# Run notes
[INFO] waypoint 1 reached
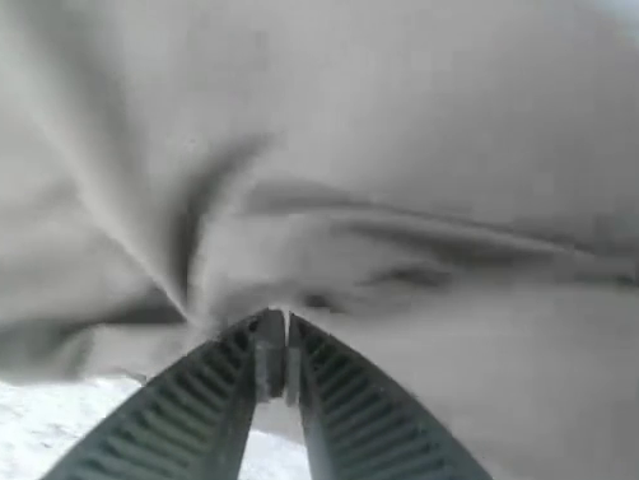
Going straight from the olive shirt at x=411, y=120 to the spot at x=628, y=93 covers 42 mm.
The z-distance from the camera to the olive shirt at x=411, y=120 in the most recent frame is 121 mm.
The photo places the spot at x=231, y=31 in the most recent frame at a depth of 116 mm.
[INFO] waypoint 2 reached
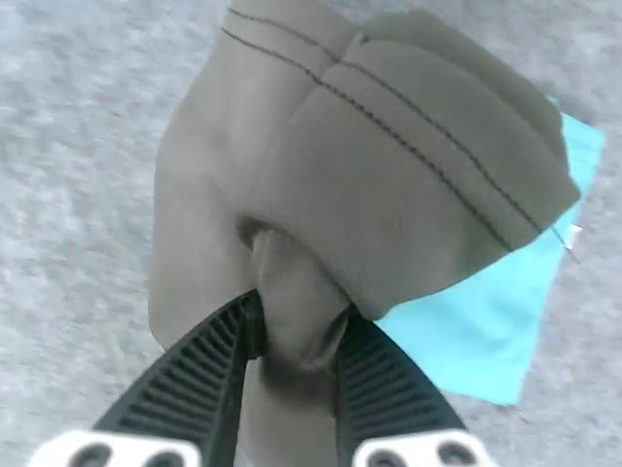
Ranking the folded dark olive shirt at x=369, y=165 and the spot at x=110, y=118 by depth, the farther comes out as the spot at x=110, y=118.
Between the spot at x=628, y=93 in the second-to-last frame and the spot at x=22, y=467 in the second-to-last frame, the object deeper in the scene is the spot at x=22, y=467 in the second-to-last frame.
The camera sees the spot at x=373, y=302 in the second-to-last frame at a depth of 144 mm.
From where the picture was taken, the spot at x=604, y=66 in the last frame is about 242 mm away.
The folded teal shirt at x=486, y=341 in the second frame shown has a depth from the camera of 255 mm.
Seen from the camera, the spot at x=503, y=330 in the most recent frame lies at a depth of 255 mm.
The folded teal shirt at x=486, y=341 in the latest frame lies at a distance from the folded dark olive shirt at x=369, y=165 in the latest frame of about 181 mm.
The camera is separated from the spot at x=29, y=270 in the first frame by 145 mm.
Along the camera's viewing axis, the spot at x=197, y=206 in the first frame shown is 136 mm out.
